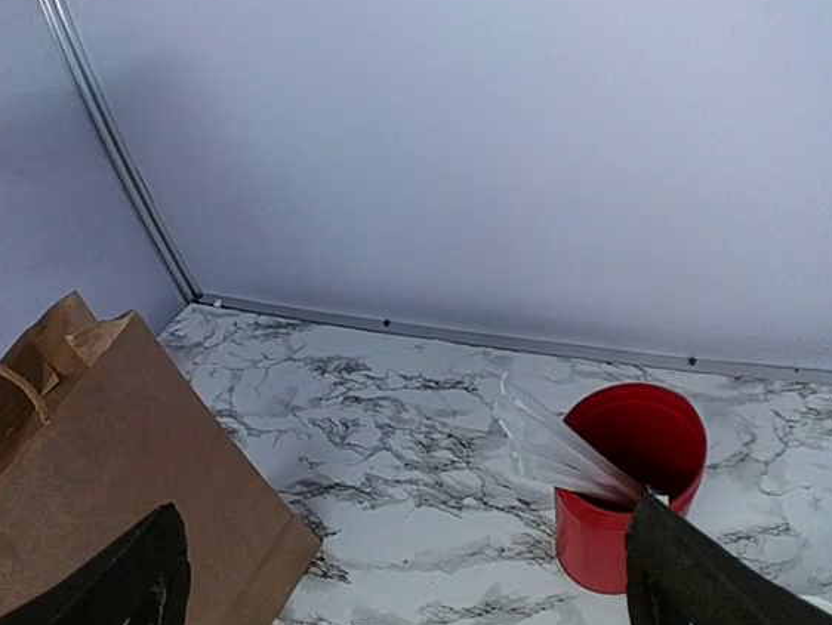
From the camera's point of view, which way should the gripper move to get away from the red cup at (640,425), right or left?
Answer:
left
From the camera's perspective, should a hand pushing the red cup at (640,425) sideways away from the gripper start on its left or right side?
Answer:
left
